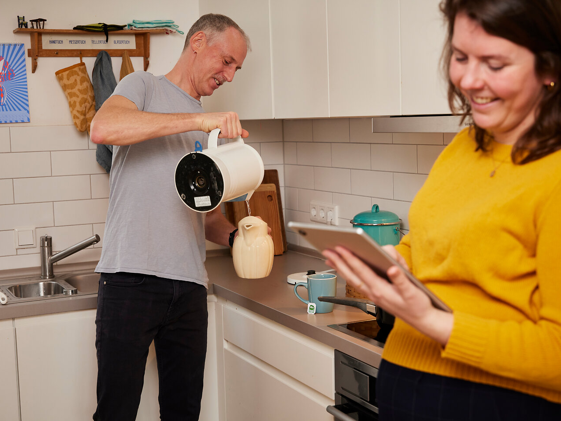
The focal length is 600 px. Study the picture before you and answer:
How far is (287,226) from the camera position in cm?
305

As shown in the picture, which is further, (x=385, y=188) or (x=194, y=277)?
(x=385, y=188)

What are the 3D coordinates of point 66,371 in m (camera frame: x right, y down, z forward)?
(-0.77, 0.58, 2.17)

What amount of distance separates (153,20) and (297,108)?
3.15ft

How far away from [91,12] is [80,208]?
2.81ft

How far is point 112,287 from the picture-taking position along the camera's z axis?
5.80 feet

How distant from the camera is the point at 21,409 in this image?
2117 millimetres

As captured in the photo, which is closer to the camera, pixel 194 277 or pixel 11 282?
pixel 194 277

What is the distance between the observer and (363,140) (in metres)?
2.44

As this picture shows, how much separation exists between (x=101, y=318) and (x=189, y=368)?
1.16 ft

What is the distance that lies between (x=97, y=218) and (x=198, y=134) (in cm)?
101

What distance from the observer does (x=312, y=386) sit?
5.73 feet

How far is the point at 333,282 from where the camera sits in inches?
71.8

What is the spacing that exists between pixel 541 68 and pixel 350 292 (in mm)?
1293

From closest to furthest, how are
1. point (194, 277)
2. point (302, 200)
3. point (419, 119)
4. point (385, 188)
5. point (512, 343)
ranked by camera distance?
point (512, 343)
point (419, 119)
point (194, 277)
point (385, 188)
point (302, 200)

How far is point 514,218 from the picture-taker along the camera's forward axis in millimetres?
791

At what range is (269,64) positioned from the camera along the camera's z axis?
7.65 ft

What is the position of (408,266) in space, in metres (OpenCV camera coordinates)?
(0.22, 0.10, 1.05)

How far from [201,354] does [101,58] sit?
4.46ft

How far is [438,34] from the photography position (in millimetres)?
1514

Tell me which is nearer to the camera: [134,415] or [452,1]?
[452,1]

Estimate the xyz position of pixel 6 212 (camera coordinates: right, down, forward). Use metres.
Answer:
(-1.14, 0.01, 2.53)

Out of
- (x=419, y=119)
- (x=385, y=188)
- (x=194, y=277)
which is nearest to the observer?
(x=419, y=119)
